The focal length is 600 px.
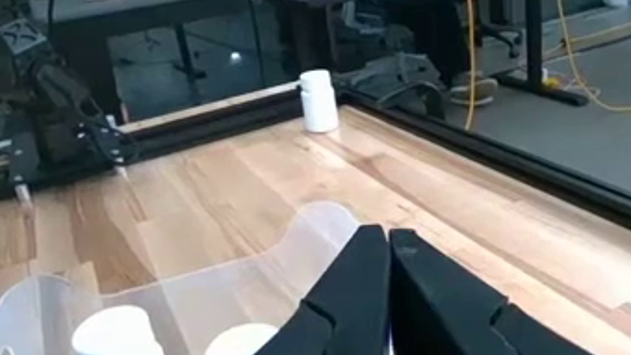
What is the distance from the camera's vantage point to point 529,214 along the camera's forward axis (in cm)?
48.8

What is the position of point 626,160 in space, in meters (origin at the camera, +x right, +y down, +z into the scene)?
(1.303, -0.070, 2.464)

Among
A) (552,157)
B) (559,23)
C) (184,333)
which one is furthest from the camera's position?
(559,23)

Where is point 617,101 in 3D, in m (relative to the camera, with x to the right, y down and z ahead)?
(1.571, -0.396, 3.049)

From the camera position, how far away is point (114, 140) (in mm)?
728

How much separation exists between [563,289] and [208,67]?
119.42 inches

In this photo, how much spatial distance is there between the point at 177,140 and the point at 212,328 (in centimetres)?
40.0

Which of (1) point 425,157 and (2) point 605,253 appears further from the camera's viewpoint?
(1) point 425,157

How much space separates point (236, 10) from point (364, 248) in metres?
1.240

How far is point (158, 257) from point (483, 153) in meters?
0.326

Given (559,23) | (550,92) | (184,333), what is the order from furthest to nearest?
(559,23) → (550,92) → (184,333)

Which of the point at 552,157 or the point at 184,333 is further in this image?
the point at 552,157

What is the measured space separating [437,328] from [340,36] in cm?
277.7

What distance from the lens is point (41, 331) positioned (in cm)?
35.3

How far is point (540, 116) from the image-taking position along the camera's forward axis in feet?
10.123

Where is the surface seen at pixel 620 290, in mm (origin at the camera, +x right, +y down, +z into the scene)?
(196, 73, 382)

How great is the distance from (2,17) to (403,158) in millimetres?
449

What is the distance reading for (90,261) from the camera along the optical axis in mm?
530

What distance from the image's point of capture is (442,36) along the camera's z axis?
3034 millimetres

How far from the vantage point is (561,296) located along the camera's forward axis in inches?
15.26

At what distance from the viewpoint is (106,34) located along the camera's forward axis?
1155 millimetres

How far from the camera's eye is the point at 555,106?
3.169m

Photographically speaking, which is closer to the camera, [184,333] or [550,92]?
[184,333]
